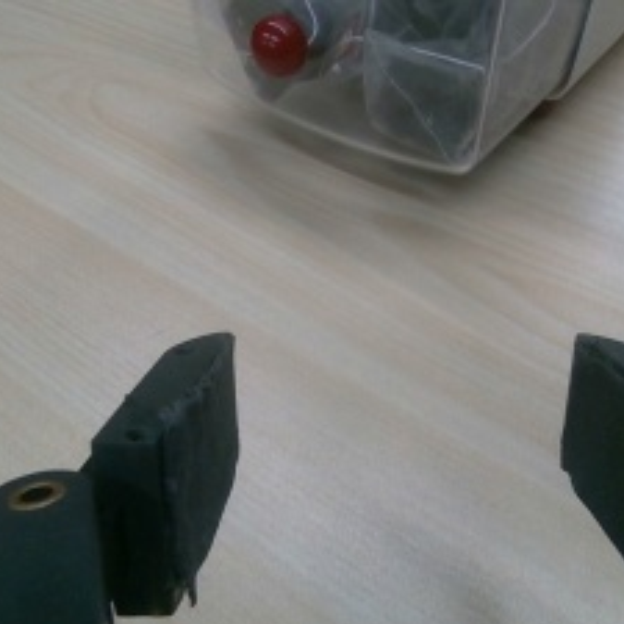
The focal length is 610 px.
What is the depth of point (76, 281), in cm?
19.9
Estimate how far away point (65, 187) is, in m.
0.23
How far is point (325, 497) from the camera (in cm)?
15.2
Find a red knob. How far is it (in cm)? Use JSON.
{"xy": [275, 42], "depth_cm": 17.3}
